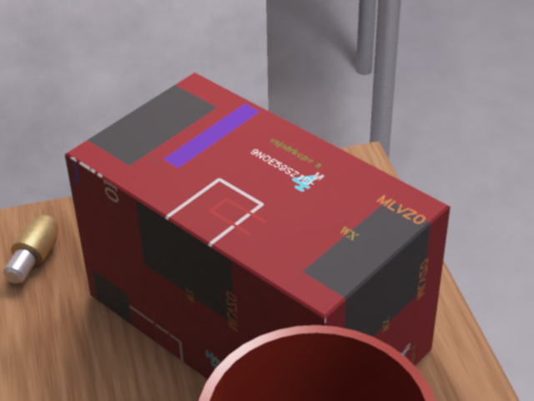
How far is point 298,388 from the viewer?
348mm

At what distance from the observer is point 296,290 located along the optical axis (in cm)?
35.5

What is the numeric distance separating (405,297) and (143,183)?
10.5 cm

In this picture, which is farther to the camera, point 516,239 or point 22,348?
point 516,239

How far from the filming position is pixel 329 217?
1.250 ft

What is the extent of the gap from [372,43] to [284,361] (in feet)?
4.927

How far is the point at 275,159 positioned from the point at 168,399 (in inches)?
4.09

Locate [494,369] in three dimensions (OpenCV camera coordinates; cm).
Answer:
(9.1, 6.8, 43.0)

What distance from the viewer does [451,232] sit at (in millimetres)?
1540

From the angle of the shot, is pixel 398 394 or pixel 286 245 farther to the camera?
pixel 286 245

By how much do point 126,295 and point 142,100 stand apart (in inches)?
15.92

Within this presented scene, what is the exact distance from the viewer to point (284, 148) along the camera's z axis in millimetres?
410

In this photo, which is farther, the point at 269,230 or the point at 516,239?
the point at 516,239

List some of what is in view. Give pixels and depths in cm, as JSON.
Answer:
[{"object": "plug", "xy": [31, 248], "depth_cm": 46.8}]

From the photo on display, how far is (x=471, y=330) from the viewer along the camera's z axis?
44.6 centimetres

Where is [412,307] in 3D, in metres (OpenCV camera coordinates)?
(0.054, 0.040, 0.401)

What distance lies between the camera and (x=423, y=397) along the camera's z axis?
31.2cm

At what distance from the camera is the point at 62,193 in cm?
86.4
